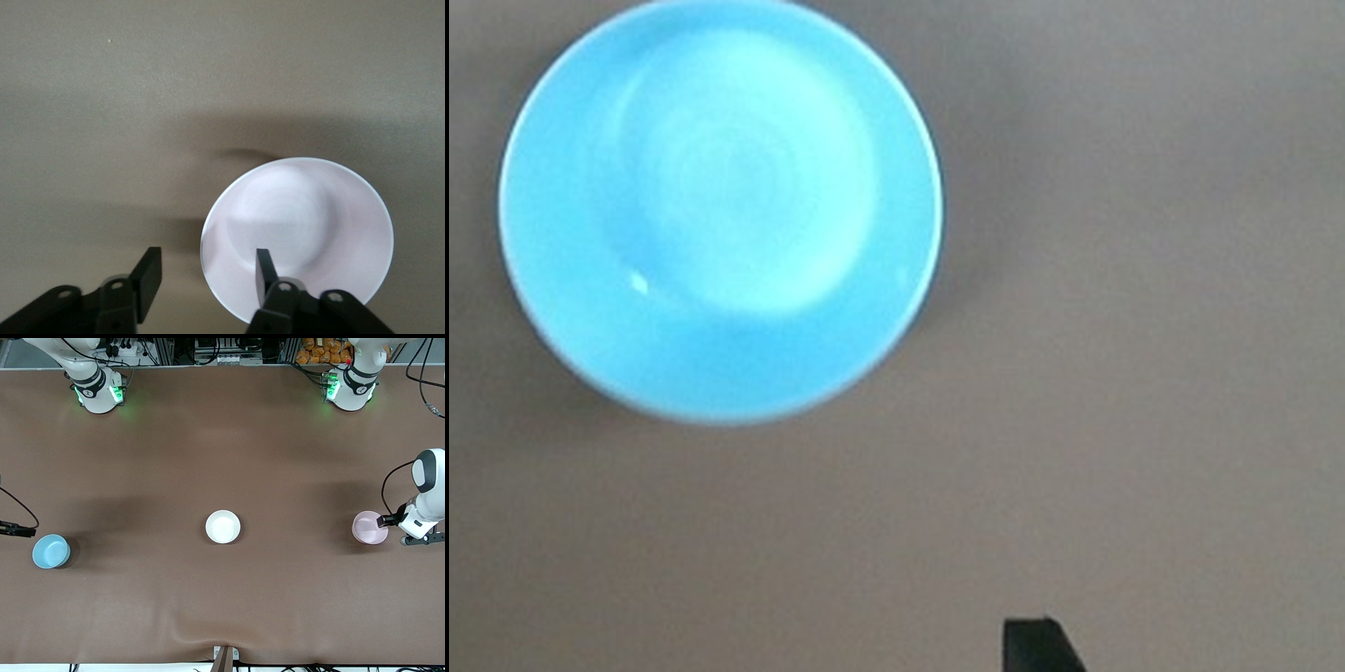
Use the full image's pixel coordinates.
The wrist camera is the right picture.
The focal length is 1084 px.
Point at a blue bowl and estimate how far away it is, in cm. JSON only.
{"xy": [720, 204], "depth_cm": 33.9}
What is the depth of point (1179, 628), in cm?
37.7
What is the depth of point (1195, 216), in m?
0.337
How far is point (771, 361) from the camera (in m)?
0.331
